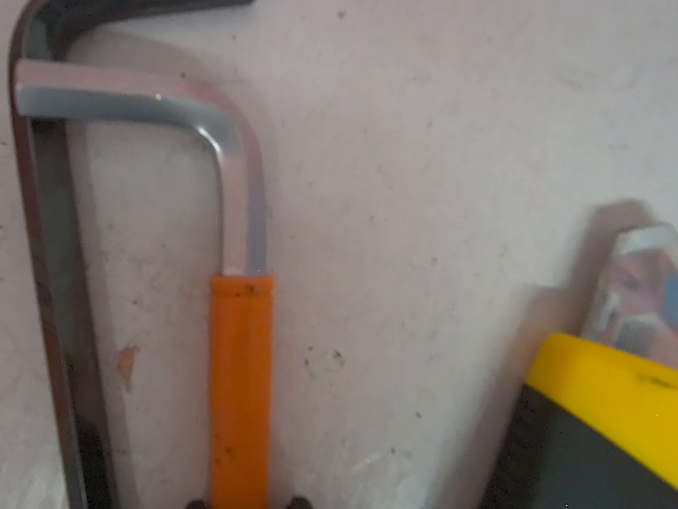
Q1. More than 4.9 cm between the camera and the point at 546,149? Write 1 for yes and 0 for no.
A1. 1

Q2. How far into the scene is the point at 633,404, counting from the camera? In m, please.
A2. About 0.096 m.

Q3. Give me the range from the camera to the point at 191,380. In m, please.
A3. About 0.093 m.

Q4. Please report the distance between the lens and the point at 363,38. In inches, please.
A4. About 3.7 in.

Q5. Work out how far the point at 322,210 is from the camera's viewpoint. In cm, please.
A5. About 9.5 cm.

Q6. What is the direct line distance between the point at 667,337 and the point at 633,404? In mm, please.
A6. About 14 mm.

